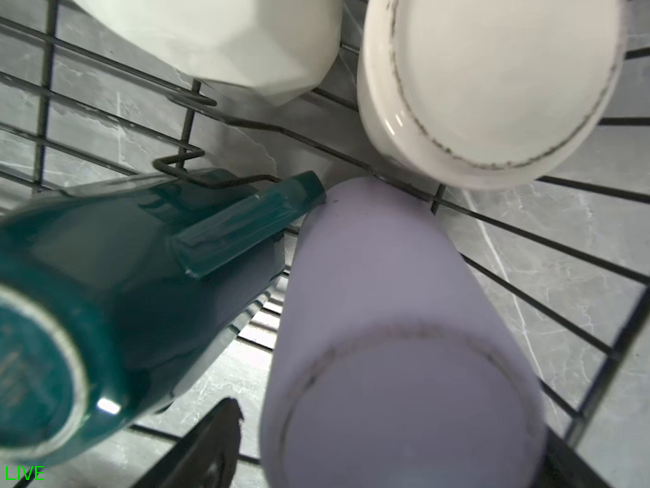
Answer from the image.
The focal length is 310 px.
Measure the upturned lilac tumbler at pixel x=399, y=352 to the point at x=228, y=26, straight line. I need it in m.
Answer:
roughly 0.091 meters
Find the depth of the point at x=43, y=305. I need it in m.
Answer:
I'd say 0.080 meters.
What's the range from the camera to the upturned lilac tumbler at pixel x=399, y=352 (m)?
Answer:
Its depth is about 0.057 meters.
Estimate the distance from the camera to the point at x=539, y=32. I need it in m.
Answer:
It's roughly 0.079 meters from the lens.
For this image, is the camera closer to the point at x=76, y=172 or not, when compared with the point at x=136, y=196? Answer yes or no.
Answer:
No
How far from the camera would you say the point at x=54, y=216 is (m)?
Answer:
It's roughly 0.093 meters from the lens.
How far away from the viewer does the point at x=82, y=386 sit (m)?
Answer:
Depth: 0.085 meters.
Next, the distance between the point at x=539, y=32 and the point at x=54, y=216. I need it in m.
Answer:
They're about 0.141 meters apart.
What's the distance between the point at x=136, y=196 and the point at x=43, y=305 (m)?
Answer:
The distance is about 0.043 meters.
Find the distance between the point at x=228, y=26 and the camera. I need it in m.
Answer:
Somewhere near 0.089 meters.
